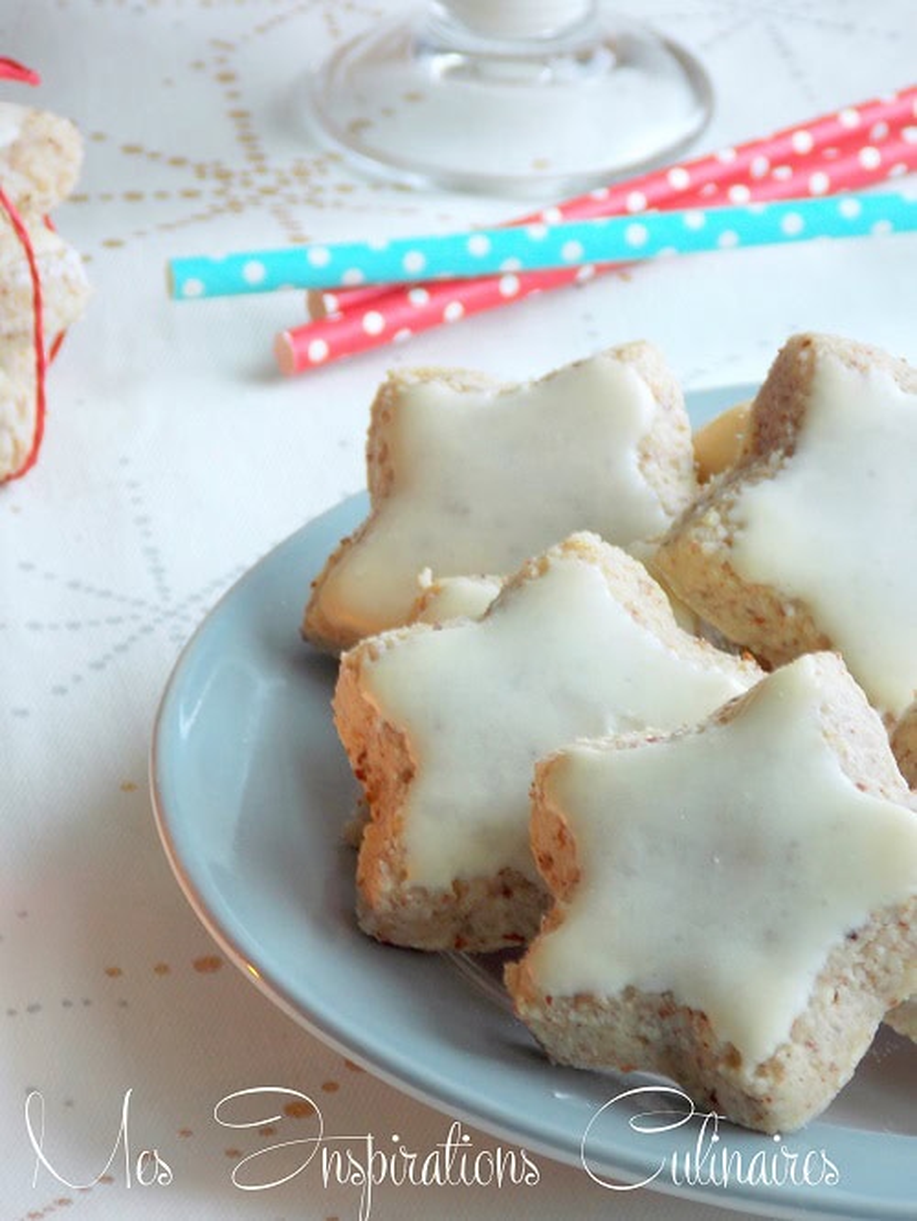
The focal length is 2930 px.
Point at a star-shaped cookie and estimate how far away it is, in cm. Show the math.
Position in the image: (496, 728)
Opposite edges: (360, 919), (642, 567)
Apparent size = √((642 − 360)² + (919 − 567)²) = 451 px
Real size ≈ 5.6 cm
Distance from the camera = focal length × real size / apparent size = 2930 × 5.6 / 451 = 36.4 cm
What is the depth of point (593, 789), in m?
0.341
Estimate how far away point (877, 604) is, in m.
0.374
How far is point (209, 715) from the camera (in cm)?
39.5
